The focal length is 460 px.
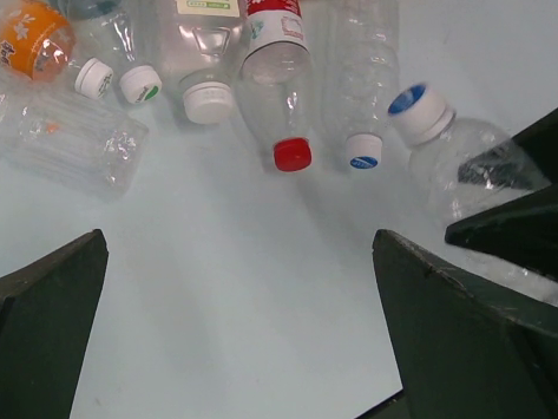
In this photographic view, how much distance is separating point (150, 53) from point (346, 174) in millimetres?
210

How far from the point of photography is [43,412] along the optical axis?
10.5cm

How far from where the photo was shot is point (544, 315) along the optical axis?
8.2 cm

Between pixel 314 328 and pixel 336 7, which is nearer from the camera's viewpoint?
pixel 314 328

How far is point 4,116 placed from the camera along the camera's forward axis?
30.5 cm

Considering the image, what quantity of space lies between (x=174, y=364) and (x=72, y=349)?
23.5 cm

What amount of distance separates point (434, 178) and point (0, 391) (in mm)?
236

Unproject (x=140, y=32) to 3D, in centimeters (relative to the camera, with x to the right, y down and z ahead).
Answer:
(-11.5, -14.8, 37.0)

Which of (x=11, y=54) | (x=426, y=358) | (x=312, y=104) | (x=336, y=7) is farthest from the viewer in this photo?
(x=336, y=7)

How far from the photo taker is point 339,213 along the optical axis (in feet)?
1.412

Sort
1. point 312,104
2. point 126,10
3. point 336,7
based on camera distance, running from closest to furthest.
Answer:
point 126,10 < point 312,104 < point 336,7

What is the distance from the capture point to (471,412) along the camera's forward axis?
87mm

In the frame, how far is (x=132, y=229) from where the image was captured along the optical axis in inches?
14.17

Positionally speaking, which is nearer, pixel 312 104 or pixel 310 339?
pixel 310 339

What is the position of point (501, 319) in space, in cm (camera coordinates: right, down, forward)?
(3.6, 1.8, 7.9)

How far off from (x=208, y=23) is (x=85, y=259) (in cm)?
27.4

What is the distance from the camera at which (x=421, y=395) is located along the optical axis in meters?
0.113

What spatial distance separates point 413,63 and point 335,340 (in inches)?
12.68

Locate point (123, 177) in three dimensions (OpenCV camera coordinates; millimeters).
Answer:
(-115, -24, 332)

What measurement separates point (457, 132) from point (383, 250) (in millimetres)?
149

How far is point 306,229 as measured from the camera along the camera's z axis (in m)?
0.414

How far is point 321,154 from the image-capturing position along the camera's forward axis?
44.4cm
